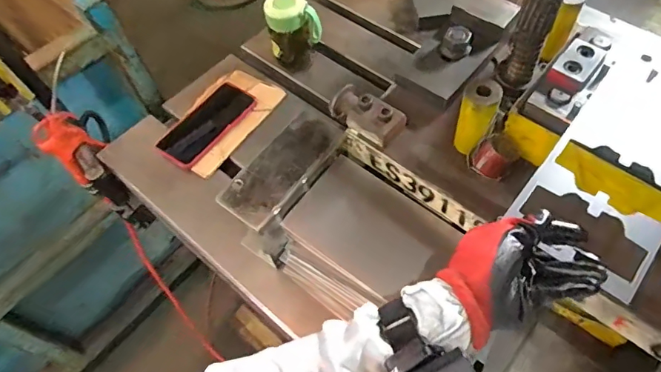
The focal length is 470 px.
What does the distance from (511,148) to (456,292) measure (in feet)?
0.766

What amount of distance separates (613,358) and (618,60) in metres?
0.349

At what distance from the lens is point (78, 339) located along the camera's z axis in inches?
60.49

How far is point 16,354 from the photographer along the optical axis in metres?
1.306

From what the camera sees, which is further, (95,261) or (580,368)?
(95,261)

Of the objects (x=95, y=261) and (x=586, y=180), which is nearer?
(x=586, y=180)

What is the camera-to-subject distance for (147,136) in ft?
2.568

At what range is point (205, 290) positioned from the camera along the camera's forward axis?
70.06 inches

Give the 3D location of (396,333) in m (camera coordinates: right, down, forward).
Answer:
(0.050, 0.107, 0.349)

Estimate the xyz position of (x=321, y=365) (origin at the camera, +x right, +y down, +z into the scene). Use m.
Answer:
(-0.004, 0.126, 0.341)

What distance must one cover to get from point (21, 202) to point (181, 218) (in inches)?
22.32

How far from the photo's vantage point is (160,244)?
1548 mm

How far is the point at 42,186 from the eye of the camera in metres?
1.097

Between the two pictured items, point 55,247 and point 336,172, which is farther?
point 55,247

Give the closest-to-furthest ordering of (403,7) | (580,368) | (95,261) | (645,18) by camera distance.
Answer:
(580,368) → (403,7) → (645,18) → (95,261)

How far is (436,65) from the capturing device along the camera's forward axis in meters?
0.619

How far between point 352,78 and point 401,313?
1.822 ft

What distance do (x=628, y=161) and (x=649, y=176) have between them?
2.3 centimetres

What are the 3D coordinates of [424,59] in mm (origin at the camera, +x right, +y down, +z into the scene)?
(129, -171, 619)

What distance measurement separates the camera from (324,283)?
1.959 feet

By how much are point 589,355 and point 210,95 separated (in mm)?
690

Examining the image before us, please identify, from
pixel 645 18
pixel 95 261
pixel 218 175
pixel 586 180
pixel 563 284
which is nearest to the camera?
pixel 563 284

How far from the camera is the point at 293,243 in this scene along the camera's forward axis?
61.0cm
